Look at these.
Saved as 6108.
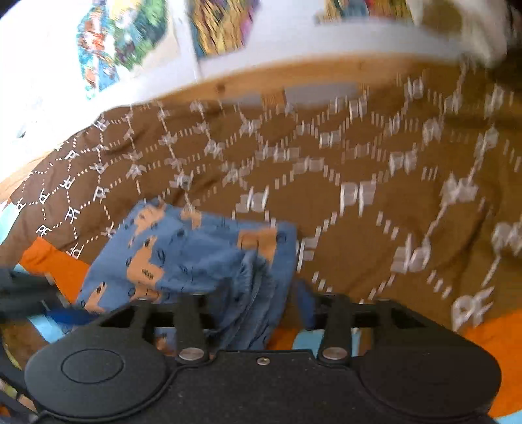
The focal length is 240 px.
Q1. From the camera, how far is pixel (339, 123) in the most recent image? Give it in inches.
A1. About 13.4 in

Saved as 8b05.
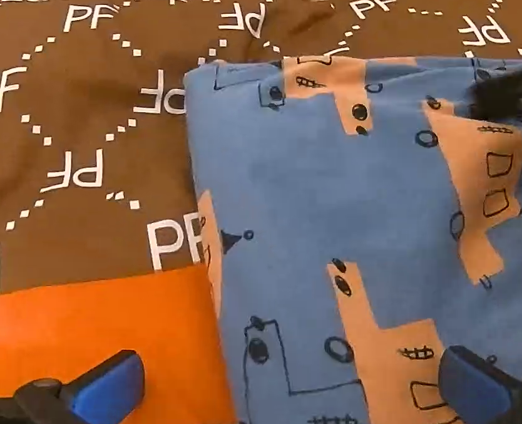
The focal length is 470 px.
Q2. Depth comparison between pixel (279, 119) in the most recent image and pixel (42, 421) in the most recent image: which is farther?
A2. Pixel (279, 119) in the most recent image

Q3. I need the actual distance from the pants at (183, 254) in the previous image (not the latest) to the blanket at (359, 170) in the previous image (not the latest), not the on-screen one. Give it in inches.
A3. About 7.4 in

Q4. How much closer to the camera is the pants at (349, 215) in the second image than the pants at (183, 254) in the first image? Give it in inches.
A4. 1.5 in

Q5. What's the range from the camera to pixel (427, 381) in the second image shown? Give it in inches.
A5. About 5.4 in

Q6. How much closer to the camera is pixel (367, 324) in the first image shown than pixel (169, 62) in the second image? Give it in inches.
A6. 7.0 in

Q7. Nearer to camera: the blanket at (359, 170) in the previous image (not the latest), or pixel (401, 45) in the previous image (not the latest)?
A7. The blanket at (359, 170) in the previous image (not the latest)

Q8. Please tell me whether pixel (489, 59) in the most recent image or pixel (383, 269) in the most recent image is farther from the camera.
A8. Pixel (489, 59) in the most recent image

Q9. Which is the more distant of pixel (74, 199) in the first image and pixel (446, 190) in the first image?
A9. Pixel (74, 199) in the first image

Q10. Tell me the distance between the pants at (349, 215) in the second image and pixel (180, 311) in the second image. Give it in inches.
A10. About 3.0 in

